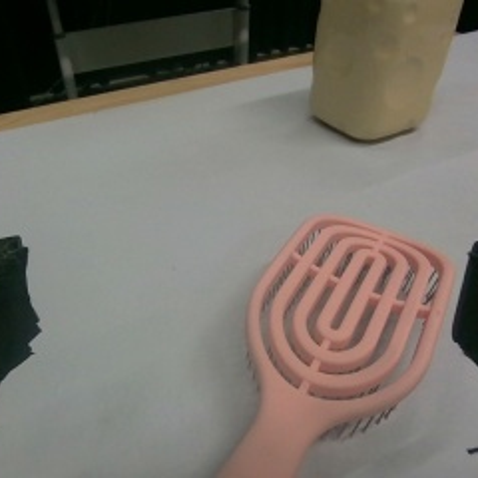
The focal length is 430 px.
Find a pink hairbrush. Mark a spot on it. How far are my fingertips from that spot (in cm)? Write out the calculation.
Where the fingertips would meet: at (238, 268), depth ≈ 11.4 cm
Pink hairbrush: at (351, 293), depth ≈ 19.9 cm
Forward = object depth − fingertip depth = 19.9 − 11.4 = 8.5 cm
Right of the fingertips ≈ 5.9 cm
Down from the fingertips ≈ 1.7 cm
Distance = √(forward² + right² + down²) = √(8.5² + 5.9² + 1.7²) = 10.5 cm
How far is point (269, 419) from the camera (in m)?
0.152
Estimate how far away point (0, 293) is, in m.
0.078
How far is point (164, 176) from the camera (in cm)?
33.4
